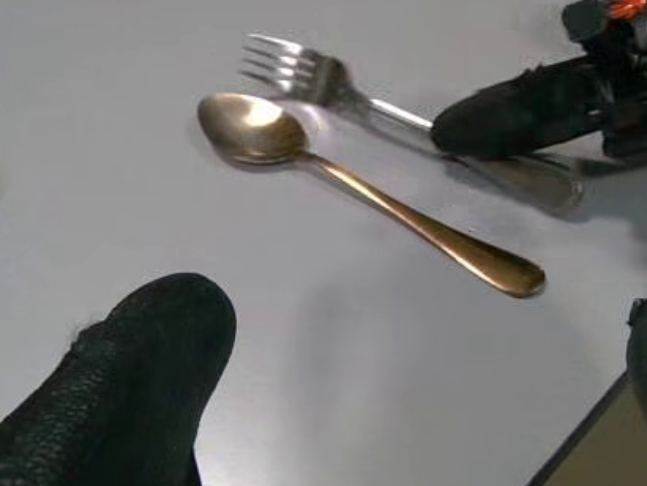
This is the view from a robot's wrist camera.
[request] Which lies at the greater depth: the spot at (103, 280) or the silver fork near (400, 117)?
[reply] That would be the silver fork near (400, 117).
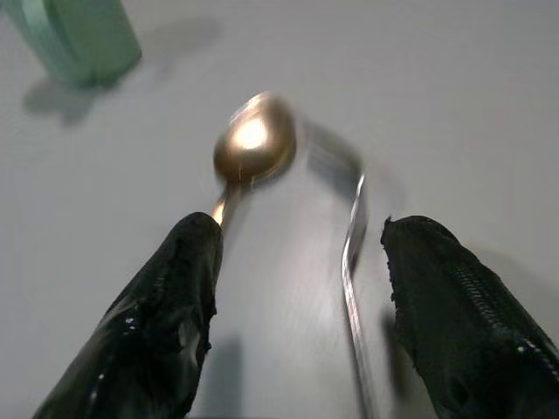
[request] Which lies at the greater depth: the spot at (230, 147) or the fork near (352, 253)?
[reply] That would be the spot at (230, 147).
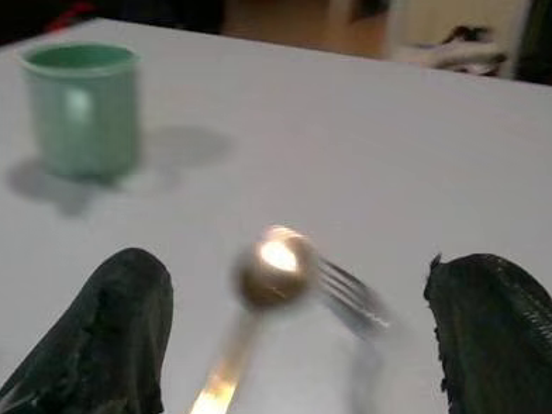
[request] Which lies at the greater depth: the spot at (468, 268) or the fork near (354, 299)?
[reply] That would be the fork near (354, 299).
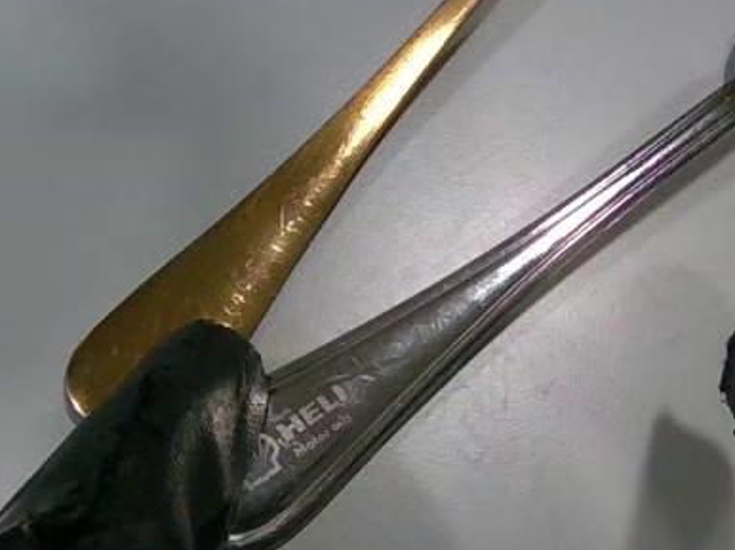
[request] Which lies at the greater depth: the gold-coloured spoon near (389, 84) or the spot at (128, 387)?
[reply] That would be the gold-coloured spoon near (389, 84).
